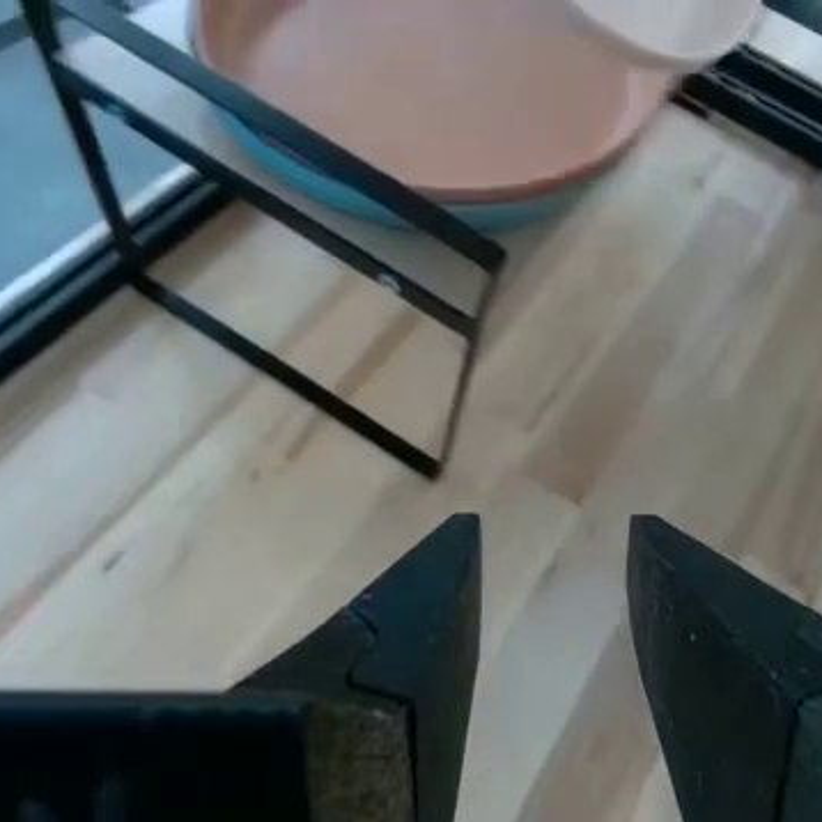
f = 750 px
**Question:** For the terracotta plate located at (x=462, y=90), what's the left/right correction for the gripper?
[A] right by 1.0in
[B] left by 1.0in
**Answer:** B

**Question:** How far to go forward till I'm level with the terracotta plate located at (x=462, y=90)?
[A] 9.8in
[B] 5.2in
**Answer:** A

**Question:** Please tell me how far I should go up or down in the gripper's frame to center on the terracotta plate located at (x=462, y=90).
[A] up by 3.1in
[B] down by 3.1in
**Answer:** A

